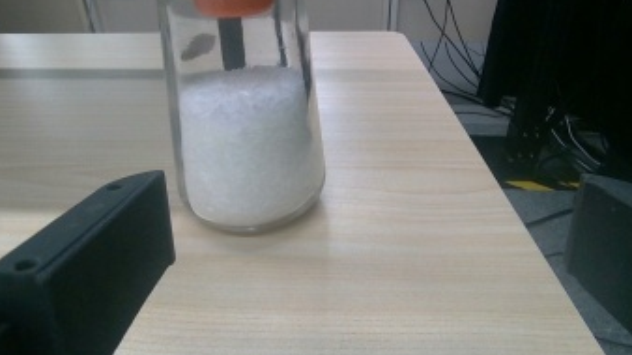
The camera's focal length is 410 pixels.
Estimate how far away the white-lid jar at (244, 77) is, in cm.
16.8
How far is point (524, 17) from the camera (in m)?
1.21
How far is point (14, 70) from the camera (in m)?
0.42
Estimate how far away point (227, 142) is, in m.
0.16
